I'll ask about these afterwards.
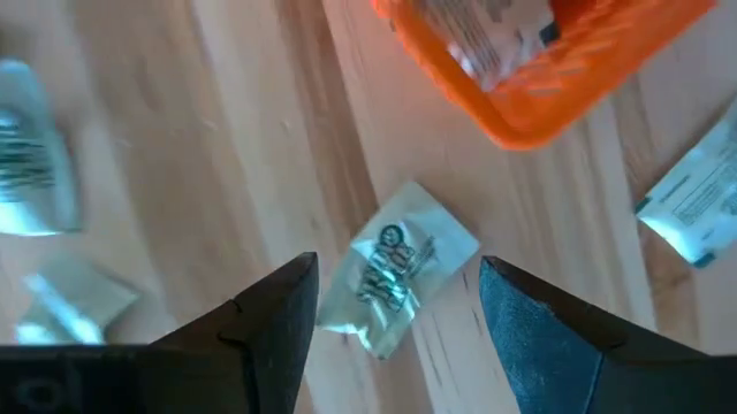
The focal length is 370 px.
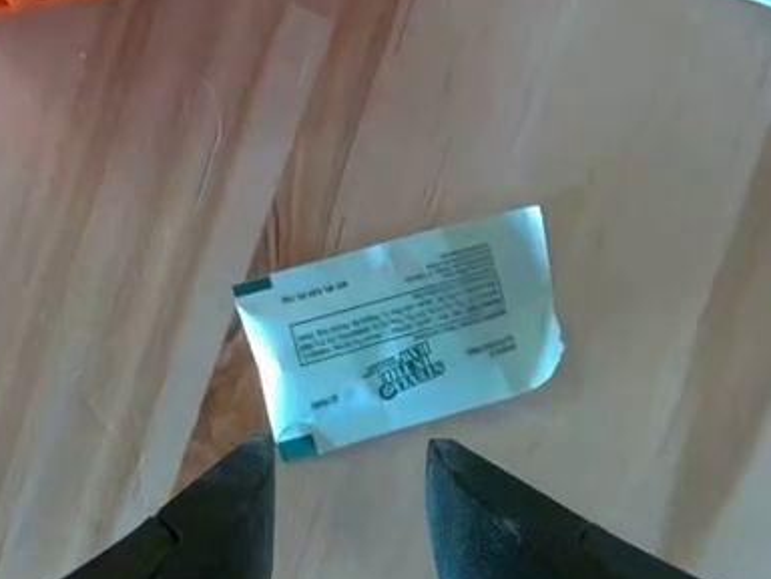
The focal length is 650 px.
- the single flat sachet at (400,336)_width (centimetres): 3.5
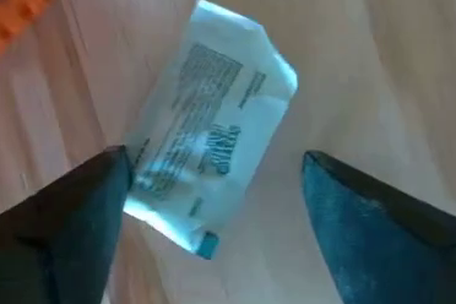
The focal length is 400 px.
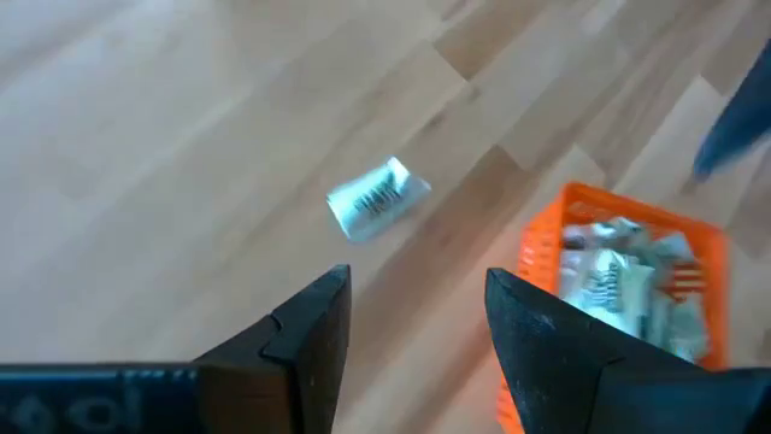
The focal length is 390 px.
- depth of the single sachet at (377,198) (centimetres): 24.4
